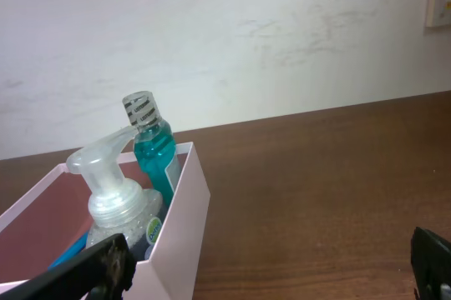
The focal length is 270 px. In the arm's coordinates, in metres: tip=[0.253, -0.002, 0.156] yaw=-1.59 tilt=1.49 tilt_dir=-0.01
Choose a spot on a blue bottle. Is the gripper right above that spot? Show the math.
Blue bottle: at (154, 144)
Spot straight below the gripper: below the picture
Offset right in the picture: about -0.120 m
Offset up in the picture: about 0.189 m
Picture right, in the arm's axes = (cos(yaw), sin(yaw)) = (cos(-1.59), sin(-1.59)) = (-0.019, -1.000)
Picture up, in the arm's axes = (-sin(yaw), cos(yaw)) = (1.000, -0.019)
Move = offset right * picture right + offset up * picture up = -0.120 * (-0.019, -1.000) + 0.189 * (1.000, -0.019) = (0.191, 0.116) m
Goal = tip + move = (0.253, -0.002) + (0.191, 0.116) = (0.444, 0.114) m
Distance to move = sqrt(0.191^2 + 0.116^2) = 0.223 m
Lined up (within 0.02 m)? 0.223 >= 0.02, so no
